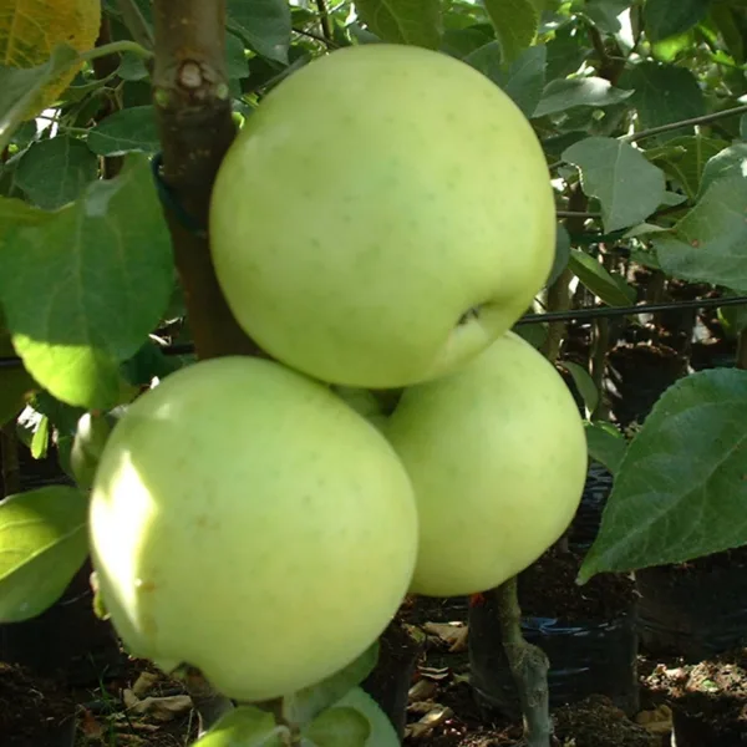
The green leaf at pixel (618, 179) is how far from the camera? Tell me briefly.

In camera coordinates, the green leaf at pixel (618, 179) has a depth of 684mm.

